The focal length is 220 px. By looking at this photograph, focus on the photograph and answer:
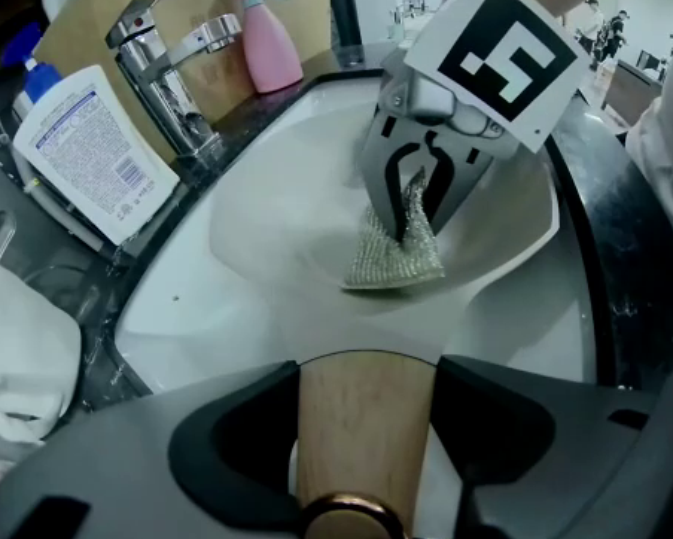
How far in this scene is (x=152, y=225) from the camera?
177 millimetres

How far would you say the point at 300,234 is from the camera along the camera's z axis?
0.808 ft

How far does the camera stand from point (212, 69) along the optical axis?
0.24m

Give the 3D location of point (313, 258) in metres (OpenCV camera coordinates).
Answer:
(-0.024, -0.012, 0.235)

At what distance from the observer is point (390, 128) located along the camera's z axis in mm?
137

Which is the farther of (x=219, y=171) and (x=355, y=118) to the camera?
(x=355, y=118)

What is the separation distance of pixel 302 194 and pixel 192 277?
0.483 ft

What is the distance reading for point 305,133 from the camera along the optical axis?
255 millimetres

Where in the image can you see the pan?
(282, 225)

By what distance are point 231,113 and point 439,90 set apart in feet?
1.08

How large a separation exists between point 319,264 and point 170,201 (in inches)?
6.34

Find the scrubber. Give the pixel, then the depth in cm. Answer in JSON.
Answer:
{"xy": [393, 256], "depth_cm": 18.8}

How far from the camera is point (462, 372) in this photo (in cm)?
6.6

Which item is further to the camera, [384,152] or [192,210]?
[192,210]

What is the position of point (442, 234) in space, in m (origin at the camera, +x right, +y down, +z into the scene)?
(0.112, -0.036, 0.219)

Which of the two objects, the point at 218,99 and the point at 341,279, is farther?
the point at 218,99

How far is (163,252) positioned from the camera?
179 mm

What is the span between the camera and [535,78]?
0.205ft

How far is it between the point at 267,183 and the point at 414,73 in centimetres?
18.4
